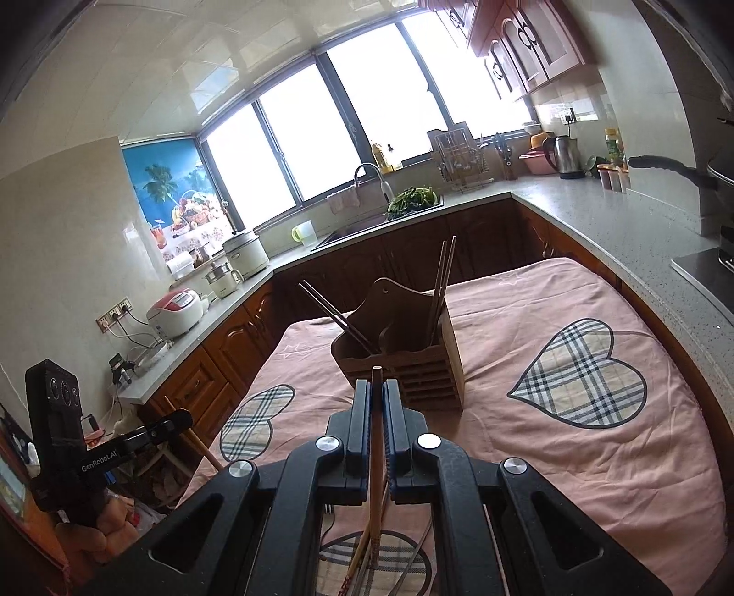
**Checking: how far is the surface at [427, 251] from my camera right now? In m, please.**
1.40

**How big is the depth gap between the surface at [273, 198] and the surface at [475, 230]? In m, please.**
0.89

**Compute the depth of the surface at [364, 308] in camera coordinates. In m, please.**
0.38

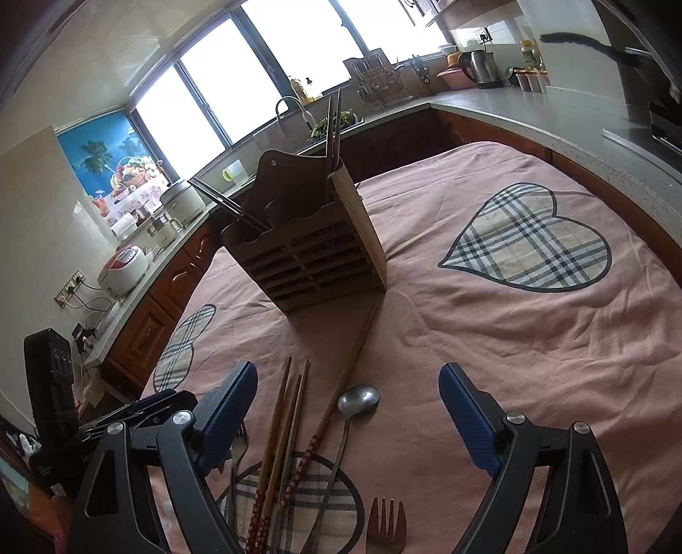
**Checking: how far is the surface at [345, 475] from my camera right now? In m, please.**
0.16

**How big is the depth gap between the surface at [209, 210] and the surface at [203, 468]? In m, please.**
1.37

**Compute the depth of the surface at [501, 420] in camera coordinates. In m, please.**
0.07

